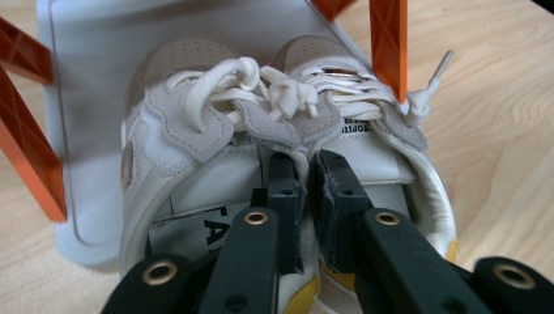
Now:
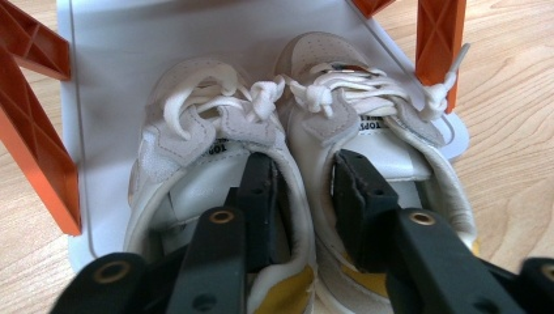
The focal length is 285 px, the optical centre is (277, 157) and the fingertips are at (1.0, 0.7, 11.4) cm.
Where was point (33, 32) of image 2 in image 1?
[16, 39]
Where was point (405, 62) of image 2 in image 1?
[366, 61]
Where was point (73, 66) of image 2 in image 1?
[55, 71]
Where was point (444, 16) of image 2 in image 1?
[391, 18]
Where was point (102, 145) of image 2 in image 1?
[84, 143]
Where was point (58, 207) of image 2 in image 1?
[45, 196]
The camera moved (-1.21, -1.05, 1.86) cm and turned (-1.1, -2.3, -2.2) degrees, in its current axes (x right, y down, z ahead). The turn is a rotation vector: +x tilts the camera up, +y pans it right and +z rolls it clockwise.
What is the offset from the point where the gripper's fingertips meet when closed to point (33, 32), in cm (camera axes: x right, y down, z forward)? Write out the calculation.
In image 1: (16, 39)
Lens distortion: small
Without the rotation = (16, 39) rotated by (1.1, 2.3, 2.2) degrees = (39, 27)
Parallax in x = 39 - 33 = 6 px, too small to triangulate
Depth: about 16.0 cm
Right of the camera = (x - centre x) * depth / focal length = (33 - 277) * 16.0 / 285 = -13.7 cm
Down from the camera = (y - centre y) * depth / focal length = (32 - 157) * 16.0 / 285 = -7.0 cm
Offset = (right, down, depth) - fingertips = (-13.7, -7.0, 16.0) - (1.0, 0.7, 11.4) = (-14.7, -7.7, 4.6) cm
Would the fingertips close on that exact spot? no
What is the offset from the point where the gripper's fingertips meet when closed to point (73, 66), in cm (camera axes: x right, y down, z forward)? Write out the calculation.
In image 1: (55, 71)
Lens distortion: small
Without the rotation = (55, 71) rotated by (1.1, 2.3, 2.2) degrees = (75, 60)
Parallax in y = 60 - 66 = -6 px, too small to triangulate
Depth: about 19.7 cm
Right of the camera = (x - centre x) * depth / focal length = (73 - 277) * 19.7 / 285 = -14.1 cm
Down from the camera = (y - centre y) * depth / focal length = (66 - 157) * 19.7 / 285 = -6.3 cm
Offset = (right, down, depth) - fingertips = (-14.1, -6.3, 19.7) - (1.0, 0.7, 11.4) = (-15.1, -7.0, 8.3) cm
Would the fingertips close on that exact spot? no
